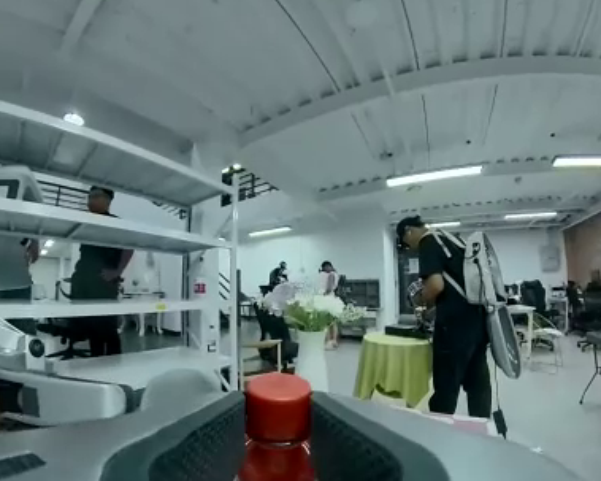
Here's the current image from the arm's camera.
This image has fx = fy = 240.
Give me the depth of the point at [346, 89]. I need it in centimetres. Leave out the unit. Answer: 214.7
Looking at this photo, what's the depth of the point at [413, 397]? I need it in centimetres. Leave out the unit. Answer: 135.6
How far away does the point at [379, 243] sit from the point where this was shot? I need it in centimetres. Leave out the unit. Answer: 494.0
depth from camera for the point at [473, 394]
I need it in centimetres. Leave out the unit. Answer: 120.3
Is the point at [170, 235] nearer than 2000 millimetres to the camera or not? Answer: yes
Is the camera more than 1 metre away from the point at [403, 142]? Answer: yes
